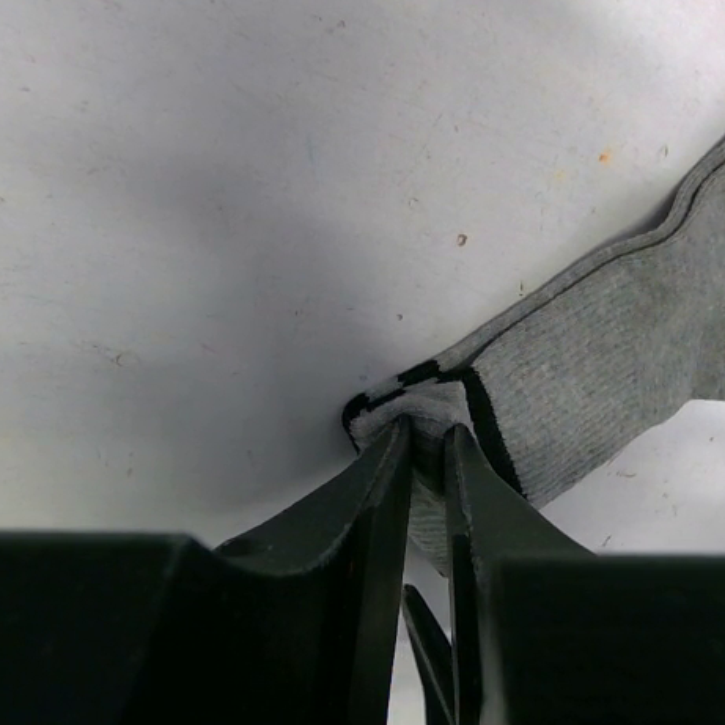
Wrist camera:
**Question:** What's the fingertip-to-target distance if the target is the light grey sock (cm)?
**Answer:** about 10.3cm

